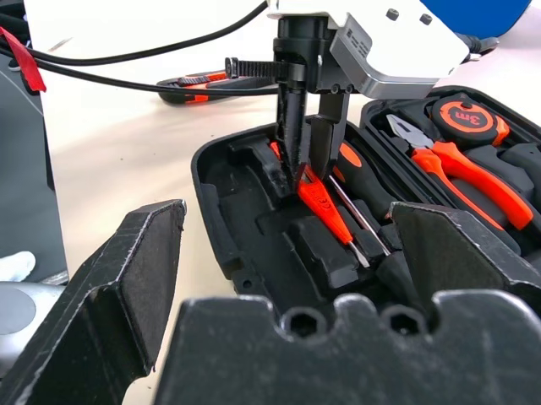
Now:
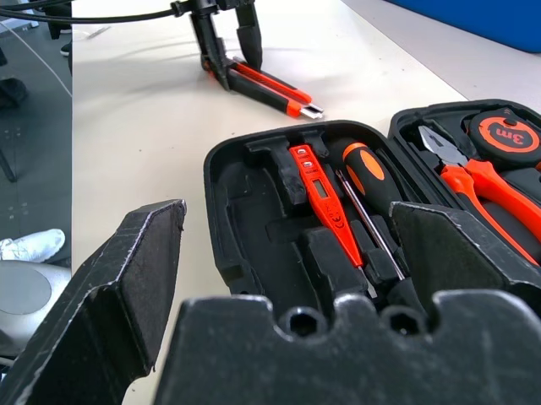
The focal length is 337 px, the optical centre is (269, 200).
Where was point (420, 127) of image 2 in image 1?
[388, 116]
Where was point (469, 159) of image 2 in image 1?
[435, 142]
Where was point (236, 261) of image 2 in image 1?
[235, 254]
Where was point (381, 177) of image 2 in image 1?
[359, 164]
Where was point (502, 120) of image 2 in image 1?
[459, 104]
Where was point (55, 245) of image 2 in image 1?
[26, 267]
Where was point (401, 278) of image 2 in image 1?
[388, 254]
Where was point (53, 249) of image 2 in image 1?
[26, 271]
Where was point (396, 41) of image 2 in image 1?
hidden
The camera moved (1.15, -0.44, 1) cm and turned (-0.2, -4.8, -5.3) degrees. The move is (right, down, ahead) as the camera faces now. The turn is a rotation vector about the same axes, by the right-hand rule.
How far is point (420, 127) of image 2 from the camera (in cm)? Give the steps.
In image 1: (388, 116)
Lens distortion: small
Without the rotation = (388, 116) rotated by (0.2, 4.8, 5.3) degrees = (429, 125)
Disparity in x = 429 − 420 = 9 px, too small to triangulate
Depth ≈ 27.5 cm
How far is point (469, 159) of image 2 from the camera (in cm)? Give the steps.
In image 1: (435, 142)
Lens distortion: small
Without the rotation = (435, 142) rotated by (0.2, 4.8, 5.3) degrees = (477, 156)
Disparity in x = 477 − 469 = 8 px, too small to triangulate
Depth ≈ 25.5 cm
